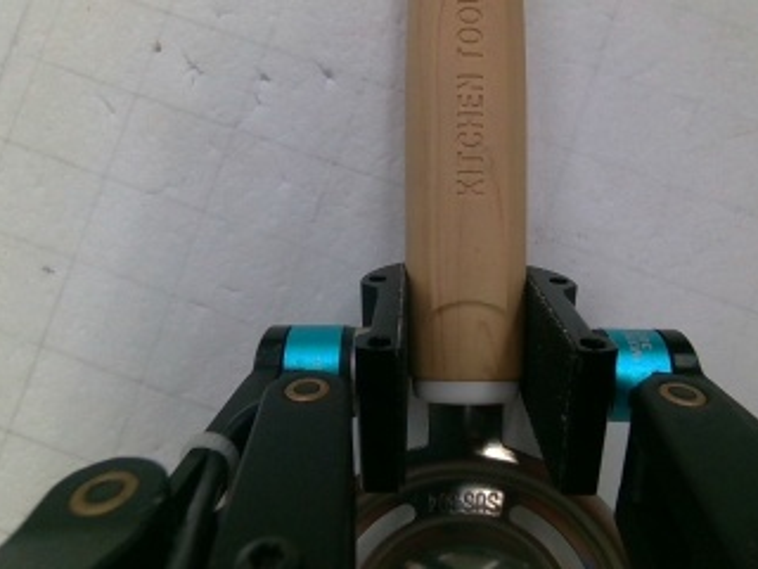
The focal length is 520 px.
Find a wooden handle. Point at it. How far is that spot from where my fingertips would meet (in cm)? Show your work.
Where the fingertips would meet: at (458, 318), depth ≈ 11.4 cm
Wooden handle: at (465, 167), depth ≈ 8.5 cm
Ahead = object depth - fingertip depth = 8.5 - 11.4 = -2.9 cm
Right of the fingertips ≈ -0.1 cm
Down from the fingertips ≈ -2.7 cm
Straight-line distance = √(ahead² + right² + down²) = √((-2.9)² + (-0.1)² + (-2.7)²) = 4.0 cm
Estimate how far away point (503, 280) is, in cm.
8.5
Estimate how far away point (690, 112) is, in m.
0.113
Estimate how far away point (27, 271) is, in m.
0.112
